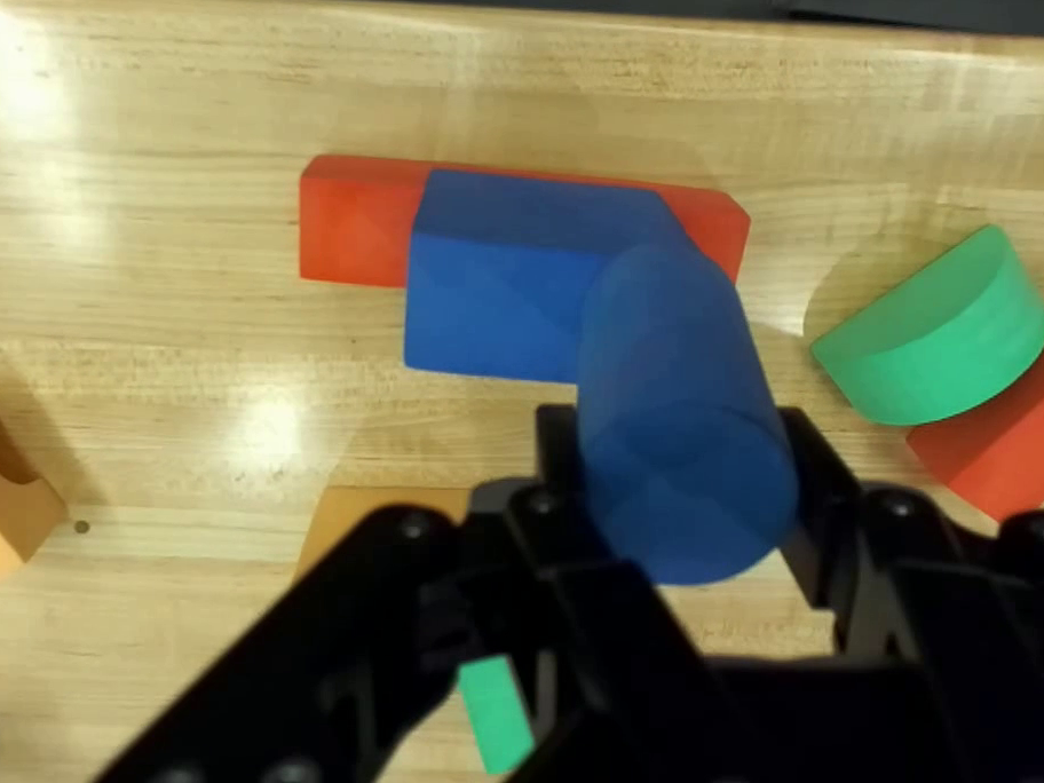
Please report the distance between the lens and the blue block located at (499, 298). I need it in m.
Roughly 0.209 m from the viewpoint.
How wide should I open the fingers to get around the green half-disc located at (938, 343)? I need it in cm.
Roughly 5.3 cm.
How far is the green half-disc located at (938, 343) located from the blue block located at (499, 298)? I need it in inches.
Just about 6.8 in.
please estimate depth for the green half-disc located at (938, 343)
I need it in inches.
11.5 in, roughly.
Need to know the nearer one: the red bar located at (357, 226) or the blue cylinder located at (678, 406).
The blue cylinder, it seems.
